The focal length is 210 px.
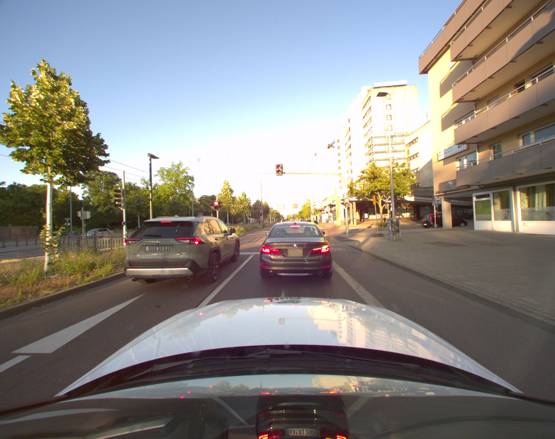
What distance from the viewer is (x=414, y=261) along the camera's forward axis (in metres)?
6.42

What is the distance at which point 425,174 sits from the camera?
1828 inches

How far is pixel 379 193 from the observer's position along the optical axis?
105 ft

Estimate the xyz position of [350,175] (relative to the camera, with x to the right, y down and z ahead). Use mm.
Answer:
(26075, -16002, 78160)

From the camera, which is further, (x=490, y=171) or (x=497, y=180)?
(x=497, y=180)

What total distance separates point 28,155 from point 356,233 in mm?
20762

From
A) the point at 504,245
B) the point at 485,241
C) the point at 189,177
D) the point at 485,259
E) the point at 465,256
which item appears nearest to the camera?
the point at 485,259

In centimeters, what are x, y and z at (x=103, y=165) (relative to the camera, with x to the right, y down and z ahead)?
(-593, -172, 691)

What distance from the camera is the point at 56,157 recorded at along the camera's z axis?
5.80m

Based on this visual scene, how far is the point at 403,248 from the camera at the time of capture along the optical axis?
892 centimetres

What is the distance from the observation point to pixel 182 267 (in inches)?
170

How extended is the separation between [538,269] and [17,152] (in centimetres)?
1381

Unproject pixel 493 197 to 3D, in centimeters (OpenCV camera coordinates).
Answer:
(1352, -128, 1325)

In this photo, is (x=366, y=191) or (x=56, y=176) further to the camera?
(x=366, y=191)

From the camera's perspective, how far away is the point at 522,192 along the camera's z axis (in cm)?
1179

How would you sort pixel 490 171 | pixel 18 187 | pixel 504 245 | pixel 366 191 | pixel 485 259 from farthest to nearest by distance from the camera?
pixel 18 187 → pixel 366 191 → pixel 490 171 → pixel 504 245 → pixel 485 259

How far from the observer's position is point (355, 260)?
7663 millimetres

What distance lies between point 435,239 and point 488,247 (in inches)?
135

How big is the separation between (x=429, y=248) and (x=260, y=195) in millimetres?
38549

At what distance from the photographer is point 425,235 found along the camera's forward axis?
13072 mm

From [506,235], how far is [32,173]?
65.0 ft

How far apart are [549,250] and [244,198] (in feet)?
106

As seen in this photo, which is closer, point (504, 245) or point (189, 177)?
point (504, 245)
